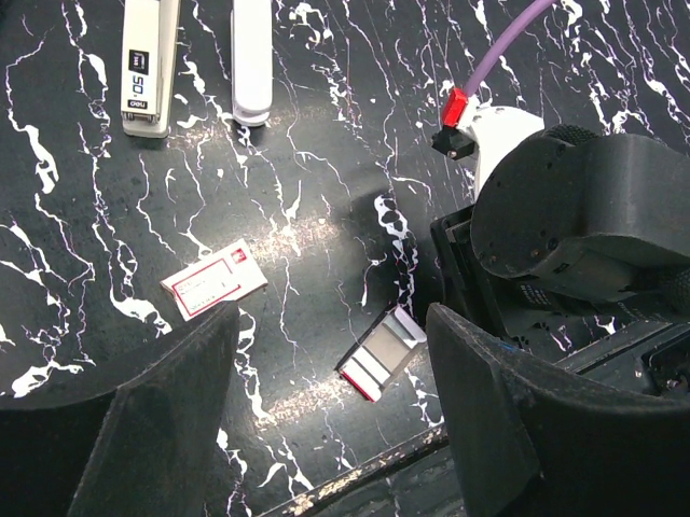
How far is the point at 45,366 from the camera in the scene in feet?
0.938

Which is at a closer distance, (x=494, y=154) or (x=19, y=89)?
(x=494, y=154)

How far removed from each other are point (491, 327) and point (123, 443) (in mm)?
254

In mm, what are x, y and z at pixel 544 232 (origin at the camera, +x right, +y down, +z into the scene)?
(74, -11, 149)

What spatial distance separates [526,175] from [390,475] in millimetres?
279

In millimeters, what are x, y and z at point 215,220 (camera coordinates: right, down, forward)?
(-96, -33, 332)

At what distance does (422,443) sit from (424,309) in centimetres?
11.2

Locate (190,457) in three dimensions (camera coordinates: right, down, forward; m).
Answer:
(-0.038, 0.050, 0.108)

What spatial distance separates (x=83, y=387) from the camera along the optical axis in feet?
0.244

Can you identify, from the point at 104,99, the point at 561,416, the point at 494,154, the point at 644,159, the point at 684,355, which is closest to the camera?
the point at 561,416

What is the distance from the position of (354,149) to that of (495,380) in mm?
314

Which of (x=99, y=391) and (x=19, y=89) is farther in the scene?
(x=19, y=89)

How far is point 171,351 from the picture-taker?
10.0cm

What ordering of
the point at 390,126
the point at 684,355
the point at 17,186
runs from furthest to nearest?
the point at 684,355 → the point at 390,126 → the point at 17,186

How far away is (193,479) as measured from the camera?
11.2cm

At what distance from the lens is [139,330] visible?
0.306 meters

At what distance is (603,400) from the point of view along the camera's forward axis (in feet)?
0.211

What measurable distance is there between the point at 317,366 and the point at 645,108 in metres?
0.478

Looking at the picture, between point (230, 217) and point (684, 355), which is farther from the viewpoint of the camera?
point (684, 355)

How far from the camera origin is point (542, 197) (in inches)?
5.92

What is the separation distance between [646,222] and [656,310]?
0.078 meters

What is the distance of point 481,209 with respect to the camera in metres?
0.183

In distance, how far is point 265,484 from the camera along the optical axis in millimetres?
313
